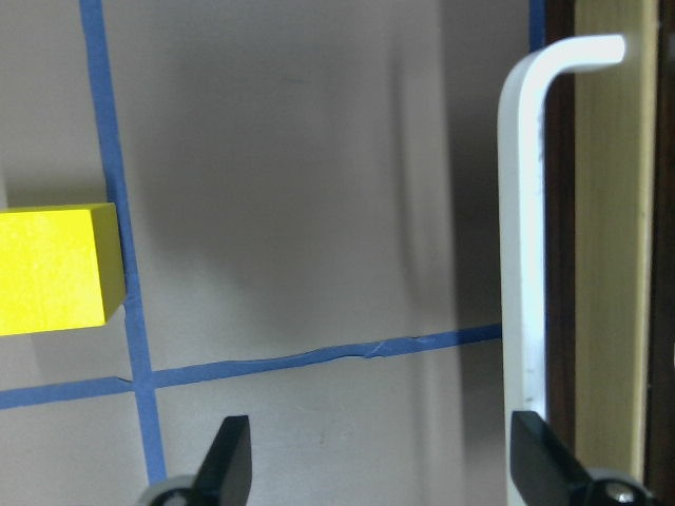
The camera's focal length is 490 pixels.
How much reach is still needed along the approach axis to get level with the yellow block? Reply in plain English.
Still 5.2 centimetres.
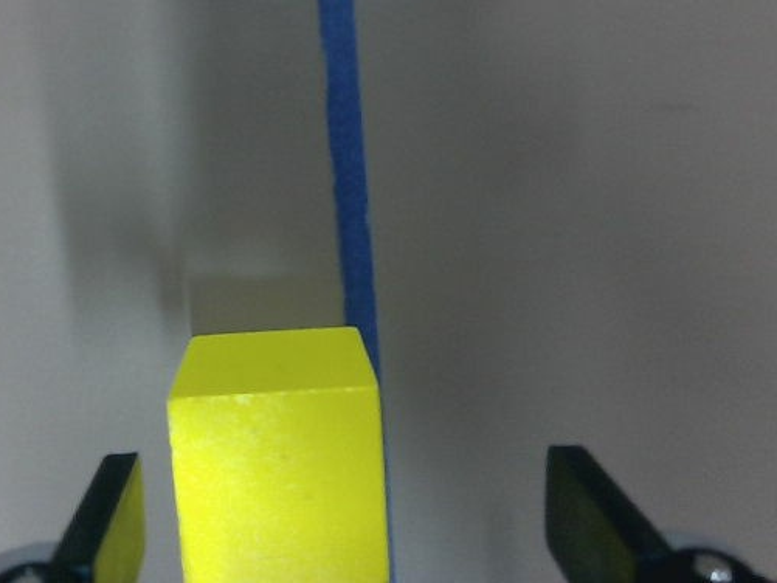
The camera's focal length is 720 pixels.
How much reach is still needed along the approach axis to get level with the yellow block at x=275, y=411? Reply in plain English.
Still 1.3 centimetres.
